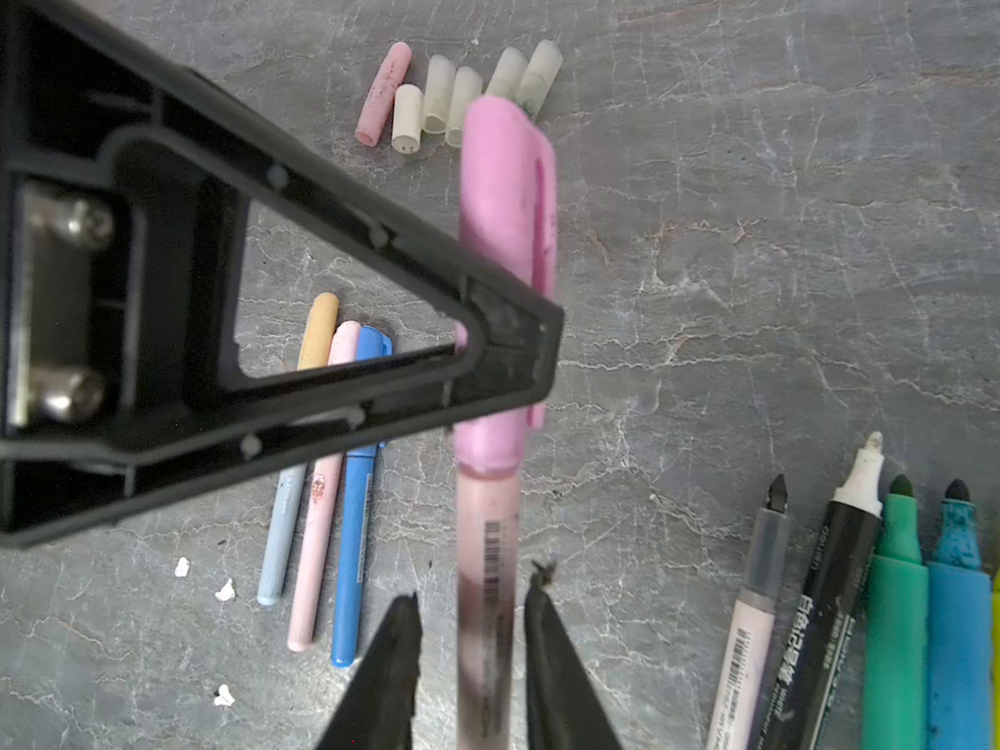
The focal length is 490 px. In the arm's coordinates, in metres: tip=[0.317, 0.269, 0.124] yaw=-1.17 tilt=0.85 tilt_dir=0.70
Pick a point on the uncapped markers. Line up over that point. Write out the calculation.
Uncapped markers: at (957, 643)
Spot straight below the gripper: (460, 625)
Offset right in the picture ~ 0.122 m
Offset up in the picture ~ -0.016 m
Picture right, in the arm's axes = (cos(yaw), sin(yaw)) = (cos(-1.17), sin(-1.17)) = (0.390, -0.921)
Picture up, in the arm's axes = (-sin(yaw), cos(yaw)) = (0.921, 0.390)
Move = offset right * picture right + offset up * picture up = 0.122 * (0.390, -0.921) + (-0.016) * (0.921, 0.390) = (0.033, -0.119) m
New position = tip + move = (0.317, 0.269) + (0.033, -0.119) = (0.350, 0.150) m
Distance to move = sqrt(0.033**2 + (-0.119)**2) = 0.123 m
Lined up to begin with (within 0.02 m)? 0.123 >= 0.02, so no
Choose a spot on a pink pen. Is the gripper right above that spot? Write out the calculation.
Pink pen: at (487, 553)
Spot straight below the gripper: (460, 625)
Offset right in the picture ~ 0.008 m
Offset up in the picture ~ 0.013 m
Picture right, in the arm's axes = (cos(yaw), sin(yaw)) = (cos(-1.17), sin(-1.17)) = (0.390, -0.921)
Picture up, in the arm's axes = (-sin(yaw), cos(yaw)) = (0.921, 0.390)
Move = offset right * picture right + offset up * picture up = 0.008 * (0.390, -0.921) + 0.013 * (0.921, 0.390) = (0.015, -0.002) m
New position = tip + move = (0.317, 0.269) + (0.015, -0.002) = (0.332, 0.267) m
Distance to move = sqrt(0.015**2 + (-0.002)**2) = 0.015 m
Lined up (within 0.02 m)? 0.015 < 0.02, so yes
